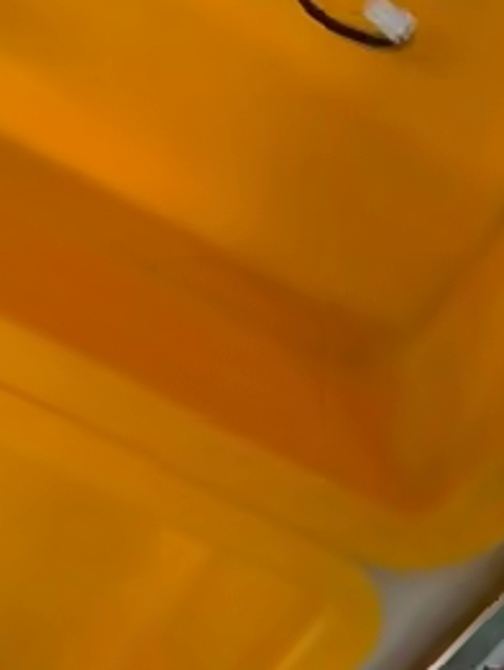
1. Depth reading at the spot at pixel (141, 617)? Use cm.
34.3 cm
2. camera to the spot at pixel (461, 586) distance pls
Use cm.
32.1 cm
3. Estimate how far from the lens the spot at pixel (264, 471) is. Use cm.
22.3 cm
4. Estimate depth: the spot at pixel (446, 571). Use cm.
32.1 cm
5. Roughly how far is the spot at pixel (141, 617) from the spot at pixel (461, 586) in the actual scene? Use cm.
10.5 cm
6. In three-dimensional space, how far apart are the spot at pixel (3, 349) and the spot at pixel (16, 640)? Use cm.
17.6 cm
